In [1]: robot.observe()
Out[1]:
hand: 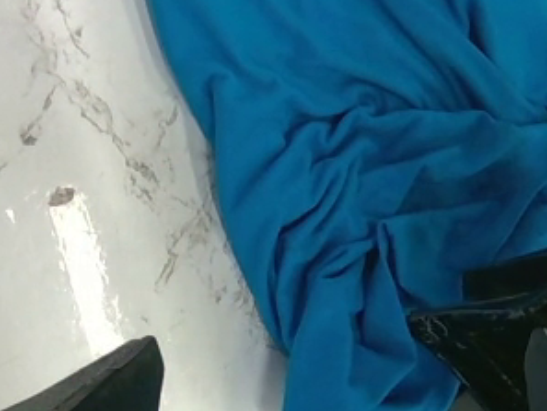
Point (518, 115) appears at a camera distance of 422 mm.
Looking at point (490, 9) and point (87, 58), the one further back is point (490, 9).
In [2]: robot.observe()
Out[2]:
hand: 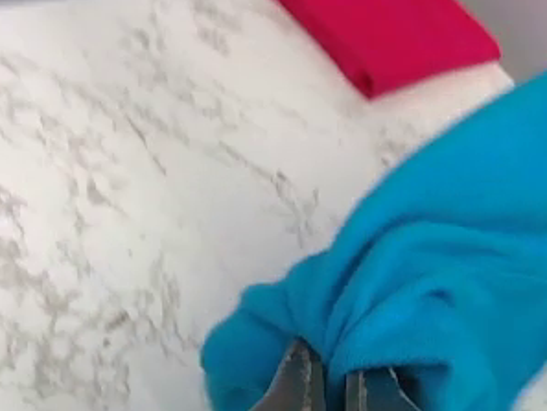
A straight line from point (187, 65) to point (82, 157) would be 181 mm long.
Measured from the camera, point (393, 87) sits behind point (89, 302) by 247 mm.
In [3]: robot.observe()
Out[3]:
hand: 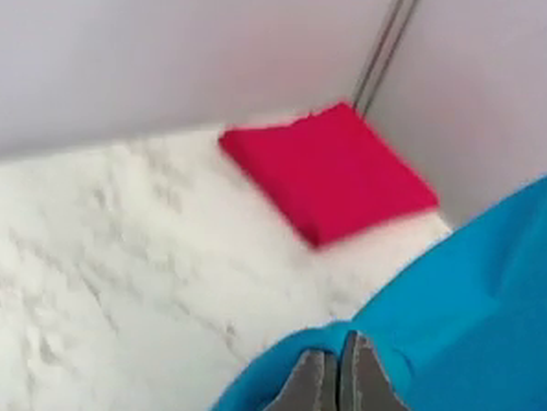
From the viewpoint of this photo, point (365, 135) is 1097 mm away.
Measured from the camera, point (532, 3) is 941 mm away.
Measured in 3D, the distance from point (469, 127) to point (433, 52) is 128 mm.
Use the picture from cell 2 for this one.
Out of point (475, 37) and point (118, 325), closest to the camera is point (118, 325).
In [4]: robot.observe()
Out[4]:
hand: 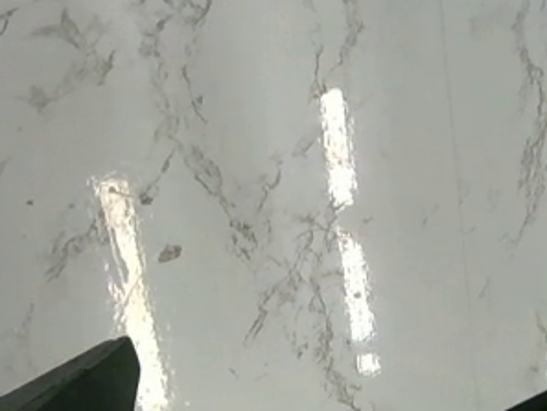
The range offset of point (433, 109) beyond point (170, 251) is 69 mm.
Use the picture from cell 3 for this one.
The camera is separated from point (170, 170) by 951 mm.
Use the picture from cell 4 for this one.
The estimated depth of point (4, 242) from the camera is 276 mm.
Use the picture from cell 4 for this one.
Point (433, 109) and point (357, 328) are 121 mm apart.
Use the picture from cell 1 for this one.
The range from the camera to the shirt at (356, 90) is 363 mm.
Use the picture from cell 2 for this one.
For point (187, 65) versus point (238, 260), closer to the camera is point (238, 260).
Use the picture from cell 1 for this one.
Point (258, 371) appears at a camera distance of 343 mm.
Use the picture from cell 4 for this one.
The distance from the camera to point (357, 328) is 359 mm.
